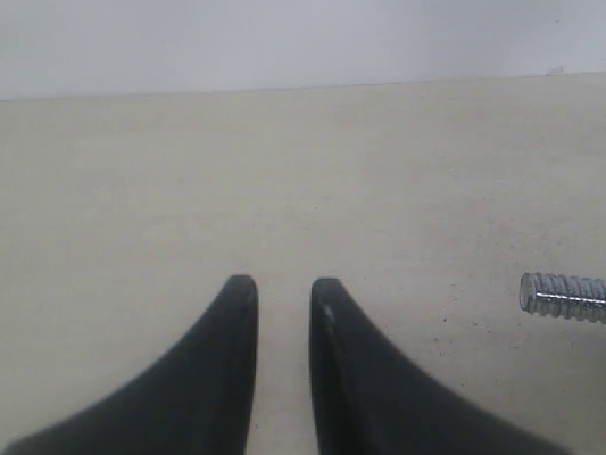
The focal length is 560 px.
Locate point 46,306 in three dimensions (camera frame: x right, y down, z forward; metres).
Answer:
(-0.178, 0.054, 0.391)

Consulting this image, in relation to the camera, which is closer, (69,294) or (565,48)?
(69,294)

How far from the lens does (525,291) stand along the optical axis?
340mm

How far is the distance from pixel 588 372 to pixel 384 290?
0.127 metres

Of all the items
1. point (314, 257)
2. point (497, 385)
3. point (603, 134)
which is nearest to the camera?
point (497, 385)

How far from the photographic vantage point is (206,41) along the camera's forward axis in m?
0.609

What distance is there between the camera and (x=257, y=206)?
1.556 ft

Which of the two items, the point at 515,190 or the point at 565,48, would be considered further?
the point at 565,48

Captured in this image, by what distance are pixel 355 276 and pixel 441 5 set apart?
367 mm

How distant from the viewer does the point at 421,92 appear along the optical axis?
640 millimetres

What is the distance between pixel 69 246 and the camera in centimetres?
44.1

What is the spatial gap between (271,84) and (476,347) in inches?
16.10

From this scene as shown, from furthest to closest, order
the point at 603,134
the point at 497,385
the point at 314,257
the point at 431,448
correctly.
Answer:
the point at 603,134, the point at 314,257, the point at 497,385, the point at 431,448

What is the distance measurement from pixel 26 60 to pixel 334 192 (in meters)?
0.390

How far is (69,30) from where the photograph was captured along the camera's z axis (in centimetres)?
59.1

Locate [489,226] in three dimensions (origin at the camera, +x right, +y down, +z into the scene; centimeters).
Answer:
(14.5, -0.1, 44.1)

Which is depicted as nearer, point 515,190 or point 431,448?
point 431,448

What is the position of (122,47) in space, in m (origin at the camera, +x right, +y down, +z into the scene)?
(-0.200, -0.200, 0.607)

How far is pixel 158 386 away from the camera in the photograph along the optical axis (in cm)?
7.5

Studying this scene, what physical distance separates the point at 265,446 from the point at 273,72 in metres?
0.447

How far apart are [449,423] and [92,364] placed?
323 mm

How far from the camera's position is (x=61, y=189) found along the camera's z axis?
1.661ft

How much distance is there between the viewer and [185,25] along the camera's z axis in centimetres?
59.5
